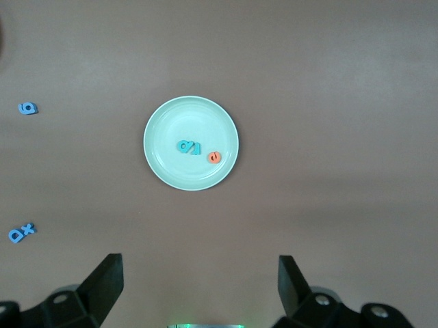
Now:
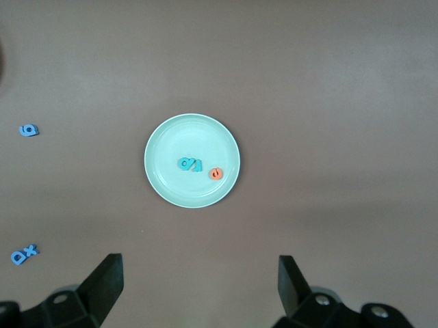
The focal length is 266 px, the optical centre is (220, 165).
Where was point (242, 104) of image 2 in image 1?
[242, 88]
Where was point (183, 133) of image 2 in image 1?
[182, 116]
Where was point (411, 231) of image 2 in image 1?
[404, 220]
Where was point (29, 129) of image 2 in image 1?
[28, 107]
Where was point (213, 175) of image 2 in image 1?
[212, 158]
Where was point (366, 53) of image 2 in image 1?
[367, 41]
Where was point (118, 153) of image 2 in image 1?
[117, 134]
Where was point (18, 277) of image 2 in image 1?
[15, 255]
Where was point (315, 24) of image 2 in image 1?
[318, 10]
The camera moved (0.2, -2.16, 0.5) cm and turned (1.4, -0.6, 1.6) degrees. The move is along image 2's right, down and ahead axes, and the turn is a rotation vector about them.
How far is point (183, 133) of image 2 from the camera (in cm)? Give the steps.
Match in image 1: (182, 116)
Lens distortion: small
With the camera's turn undone = (182, 116) rotated by (-1.4, 0.6, -1.6) degrees = (184, 124)
Disparity in y = 124 - 133 = -9 px, too small to triangulate
Depth ~ 55.8 cm
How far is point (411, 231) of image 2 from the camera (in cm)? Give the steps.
Match in image 1: (404, 220)
Lens distortion: small
With the camera's turn undone = (404, 220) rotated by (-1.4, 0.6, -1.6) degrees = (411, 222)
Disparity in y = 222 - 231 = -9 px, too small to triangulate
Depth ~ 59.4 cm
